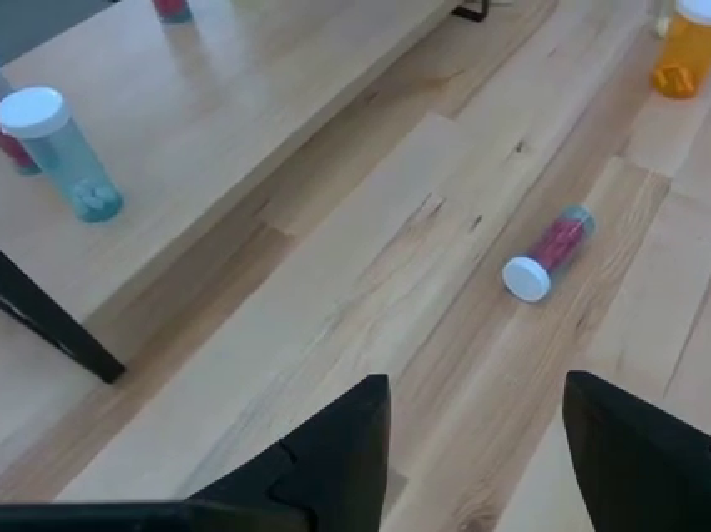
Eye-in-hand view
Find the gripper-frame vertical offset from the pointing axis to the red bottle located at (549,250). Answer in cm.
Go 2.1 centimetres down.
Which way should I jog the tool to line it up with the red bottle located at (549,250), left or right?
For the red bottle located at (549,250), it's right.
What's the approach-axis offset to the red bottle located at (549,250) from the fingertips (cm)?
20.1 centimetres forward.
